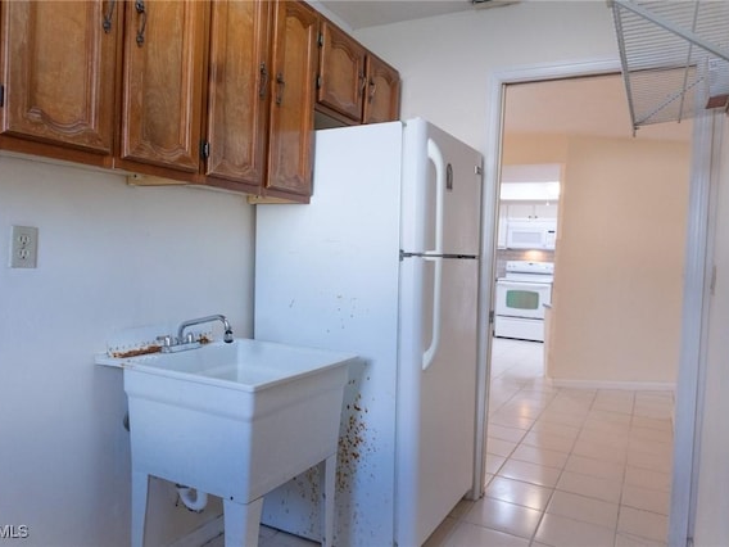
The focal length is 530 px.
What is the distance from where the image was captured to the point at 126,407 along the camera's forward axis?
1846 millimetres

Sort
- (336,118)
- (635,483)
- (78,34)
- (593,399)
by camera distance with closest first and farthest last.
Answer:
(78,34)
(336,118)
(635,483)
(593,399)

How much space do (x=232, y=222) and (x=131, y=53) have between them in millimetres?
958

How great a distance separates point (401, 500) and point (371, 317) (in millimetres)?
706

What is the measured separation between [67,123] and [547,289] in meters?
7.24

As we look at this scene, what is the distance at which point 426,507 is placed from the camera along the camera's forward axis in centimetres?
215

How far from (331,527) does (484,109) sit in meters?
2.05

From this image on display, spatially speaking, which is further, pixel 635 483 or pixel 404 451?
pixel 635 483

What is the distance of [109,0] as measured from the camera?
1344 millimetres

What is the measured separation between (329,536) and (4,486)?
106 cm

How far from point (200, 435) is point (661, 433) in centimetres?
363

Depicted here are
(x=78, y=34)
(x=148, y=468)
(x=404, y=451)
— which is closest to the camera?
(x=78, y=34)

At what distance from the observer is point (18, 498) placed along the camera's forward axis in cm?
150

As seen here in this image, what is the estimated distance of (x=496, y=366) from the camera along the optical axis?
602 cm

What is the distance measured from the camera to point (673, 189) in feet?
16.4

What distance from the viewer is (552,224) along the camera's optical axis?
27.9 feet

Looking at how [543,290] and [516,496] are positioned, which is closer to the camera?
[516,496]

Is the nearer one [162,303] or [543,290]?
[162,303]

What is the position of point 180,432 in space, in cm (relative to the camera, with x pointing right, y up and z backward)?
(-56, -48, -160)

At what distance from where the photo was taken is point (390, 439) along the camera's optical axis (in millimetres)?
2058

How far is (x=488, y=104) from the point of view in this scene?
8.82 ft

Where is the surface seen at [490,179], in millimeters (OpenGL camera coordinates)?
(635, 475, -2692)

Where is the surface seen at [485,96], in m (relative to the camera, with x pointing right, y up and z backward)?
(0.61, 0.89, -2.70)
